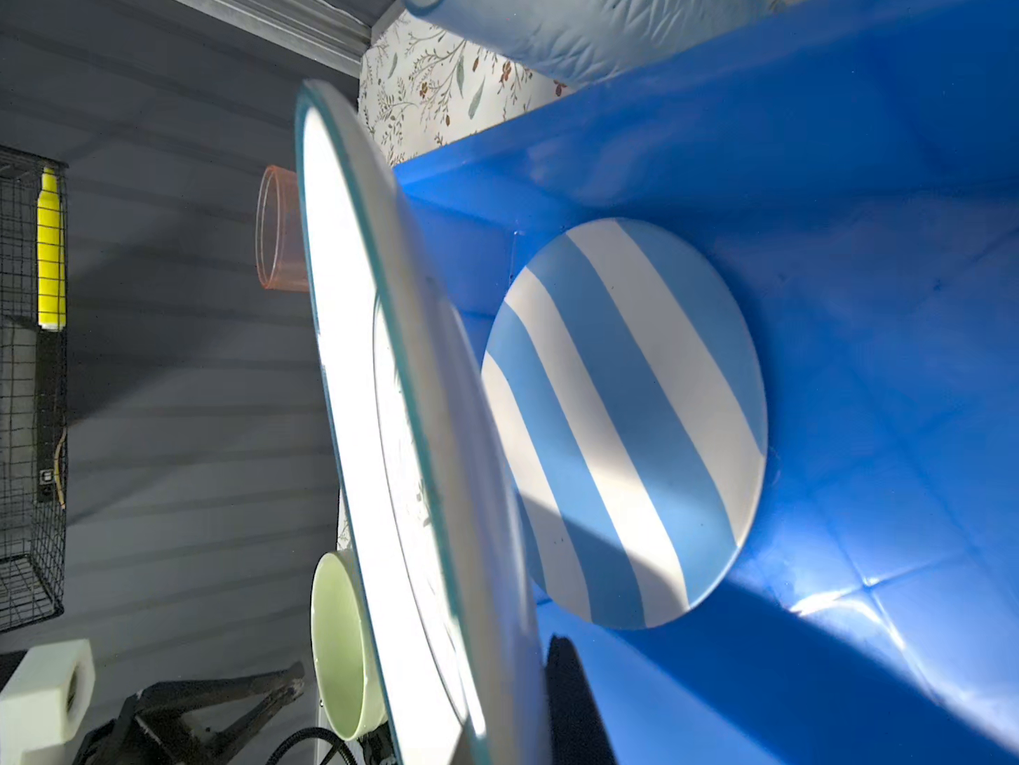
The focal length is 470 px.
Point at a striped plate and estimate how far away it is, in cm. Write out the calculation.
Pixel: (623, 372)
Edge pixels: (585, 223), (679, 614)
Apparent span = sqrt((679 - 585)^2 + (614 - 223)^2) = 402 px
Real span: about 18.7 cm
Distance = focal length * real span / apparent span = 470 * 18.7 / 402 = 21.9 cm
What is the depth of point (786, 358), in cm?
19.3
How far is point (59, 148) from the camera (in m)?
0.477
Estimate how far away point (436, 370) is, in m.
0.068
